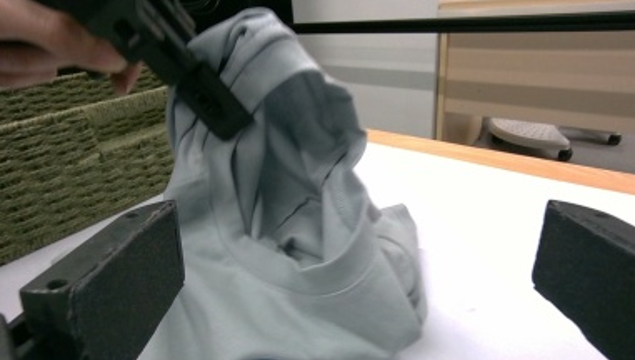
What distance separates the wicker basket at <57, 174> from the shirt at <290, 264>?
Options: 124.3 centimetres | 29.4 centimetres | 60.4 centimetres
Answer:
29.4 centimetres
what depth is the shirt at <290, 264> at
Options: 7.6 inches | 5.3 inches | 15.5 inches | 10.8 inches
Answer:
7.6 inches
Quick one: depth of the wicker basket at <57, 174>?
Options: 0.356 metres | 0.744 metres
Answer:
0.356 metres
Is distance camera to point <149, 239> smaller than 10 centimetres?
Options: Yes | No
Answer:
Yes
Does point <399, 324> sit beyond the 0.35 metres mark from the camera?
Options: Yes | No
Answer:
No
